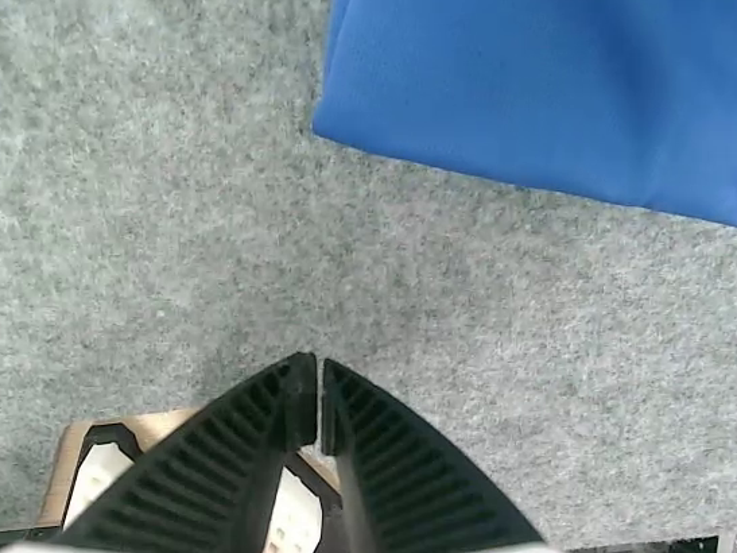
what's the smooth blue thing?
it's a piece of blue cloth.
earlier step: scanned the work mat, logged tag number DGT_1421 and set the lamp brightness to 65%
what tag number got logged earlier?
DGT_1421
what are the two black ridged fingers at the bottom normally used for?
gripping and picking things up
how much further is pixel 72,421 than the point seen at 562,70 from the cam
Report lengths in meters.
~0.060 metres
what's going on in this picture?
a black ridged gripper is over a grey felt-like surface, with a piece of blue cloth at the top right and part of a wooden item with black and white on it at the bottom left.
